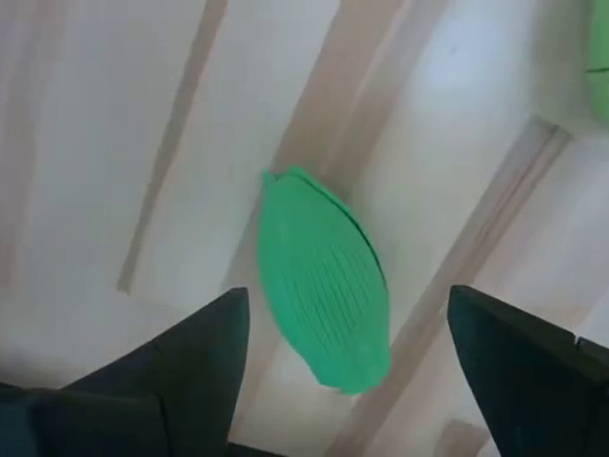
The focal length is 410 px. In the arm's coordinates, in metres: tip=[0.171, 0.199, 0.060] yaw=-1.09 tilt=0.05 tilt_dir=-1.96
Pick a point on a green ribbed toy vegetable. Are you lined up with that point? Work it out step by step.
Green ribbed toy vegetable: pixel (319, 265)
Going straight down, the gripper lands at: (336, 233)
Offset right in the picture ≈ -0.006 m
Offset up in the picture ≈ -0.011 m
Picture right, in the arm's axes = (cos(yaw), sin(yaw)) = (cos(-1.09), sin(-1.09)) = (0.462, -0.887)
Picture up, in the arm's axes = (-sin(yaw), cos(yaw)) = (0.887, 0.462)
Move = offset right × picture right + offset up × picture up = -0.006 × (0.462, -0.887) + (-0.011) × (0.887, 0.462) = (-0.013, 0.000) m
New position = tip + move = (0.171, 0.199) + (-0.013, 0.000) = (0.158, 0.199) m
Length of the move = √((-0.013)² + 0.000²) = 0.013 m
Lined up (within 0.02 m)? 0.013 < 0.02, so yes
